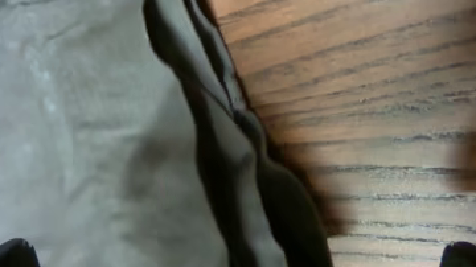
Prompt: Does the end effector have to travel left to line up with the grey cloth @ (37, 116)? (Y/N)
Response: Y.

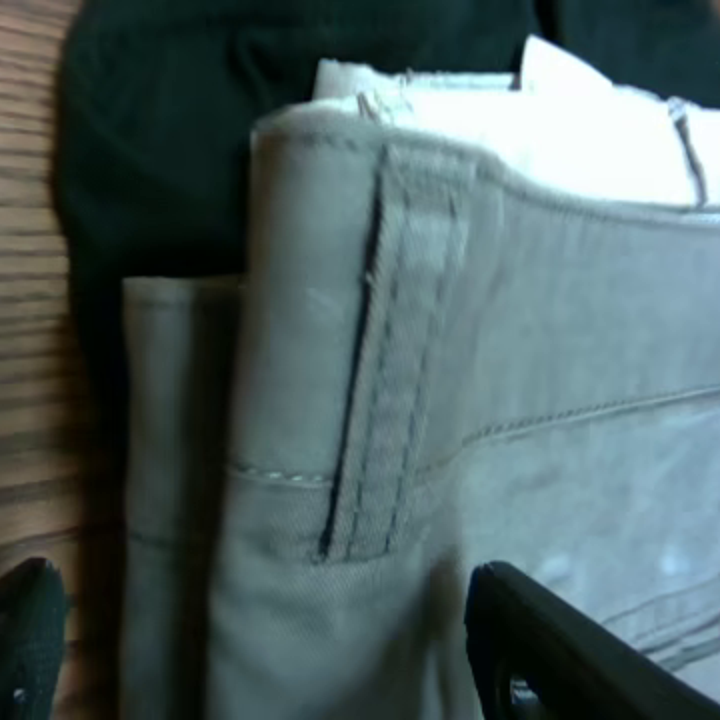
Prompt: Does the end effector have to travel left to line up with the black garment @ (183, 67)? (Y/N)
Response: Y.

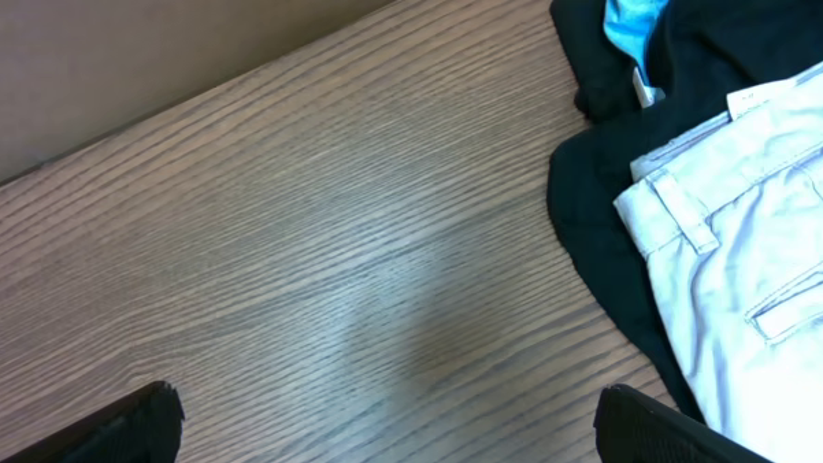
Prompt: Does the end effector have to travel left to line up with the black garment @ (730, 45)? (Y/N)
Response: N.

